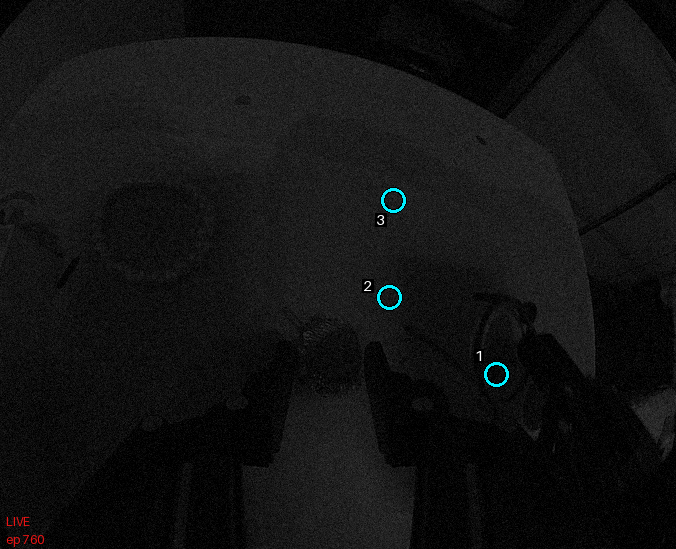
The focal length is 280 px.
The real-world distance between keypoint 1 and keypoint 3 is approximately 0.131 meters.
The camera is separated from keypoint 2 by 0.150 meters.
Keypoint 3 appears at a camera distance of 0.171 meters.
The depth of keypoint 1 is 0.155 meters.
